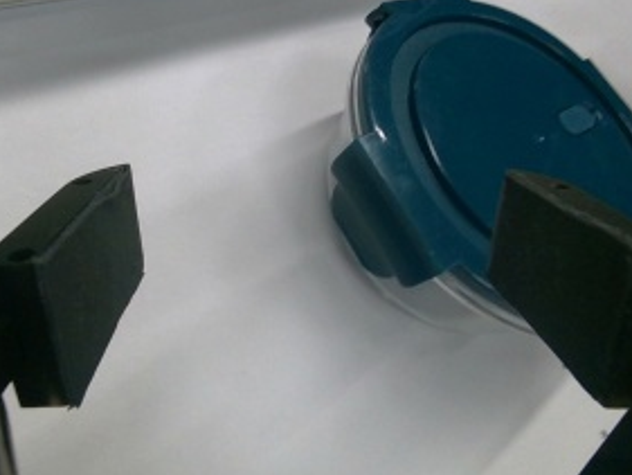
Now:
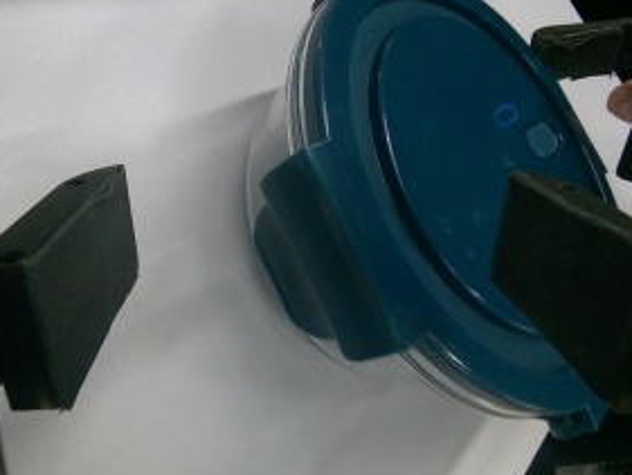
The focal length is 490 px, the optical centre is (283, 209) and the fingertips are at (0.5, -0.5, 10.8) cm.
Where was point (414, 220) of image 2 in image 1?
[449, 186]
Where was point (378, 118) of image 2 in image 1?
[417, 118]
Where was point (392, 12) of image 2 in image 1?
[428, 34]
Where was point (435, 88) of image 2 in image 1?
[466, 88]
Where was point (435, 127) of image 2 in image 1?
[467, 117]
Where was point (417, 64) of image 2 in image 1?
[449, 71]
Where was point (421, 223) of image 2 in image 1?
[455, 188]
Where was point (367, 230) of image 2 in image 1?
[409, 192]
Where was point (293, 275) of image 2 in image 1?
[360, 232]
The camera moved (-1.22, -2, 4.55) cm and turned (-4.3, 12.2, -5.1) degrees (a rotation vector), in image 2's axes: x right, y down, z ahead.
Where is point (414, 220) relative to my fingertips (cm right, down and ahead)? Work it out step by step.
Match in image 1: (449, 186)
Lens distortion: small
Without the rotation = (449, 186) rotated by (4.3, -12.2, 5.1) degrees = (342, 161)
Shift in x = 342 - 414 = -72 px
Pixels from centre = 342 - 283 = 59 px
Depth = (focal length * move right - pixels from centre * move ahead) / shift = (490 * (-1.22) - 59 * 4.55) / (-72) = (-597.8 - 268.45) / (-72) = -866.25 / (-72) = 12.0 cm
Right of the camera = (x - centre x) * depth / focal length = (414 - 283) * 12.0 / 490 = 3.2 cm
Down from the camera = (y - centre y) * depth / focal length = (220 - 209) * 12.0 / 490 = 0.3 cm
Offset = (right, down, depth) - fingertips = (3.2, 0.3, 12.0) - (0.5, -0.5, 10.8) = (2.7, 0.8, 1.2) cm
Between the fingers? maybe
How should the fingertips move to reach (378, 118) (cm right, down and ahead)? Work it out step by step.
Match in image 1: (417, 118)
Lens distortion: small
Without the rotation = (417, 118) rotated by (4.3, -12.2, 5.1) degrees = (320, 91)
Shift in x = 320 - 378 = -58 px
Pixels from centre = 320 - 283 = 37 px
Depth = (focal length * move right - pixels from centre * move ahead) / shift = (490 * (-1.22) - 37 * 4.55) / (-58) = (-597.8 - 168.35) / (-58) = -766.15 / (-58) = 13.2 cm
Right of the camera = (x - centre x) * depth / focal length = (378 - 283) * 13.2 / 490 = 2.6 cm
Down from the camera = (y - centre y) * depth / focal length = (118 - 209) * 13.2 / 490 = -2.5 cm
Offset = (right, down, depth) - fingertips = (2.6, -2.5, 13.2) - (0.5, -0.5, 10.8) = (2.1, -2.0, 2.4) cm
Between the fingers? no
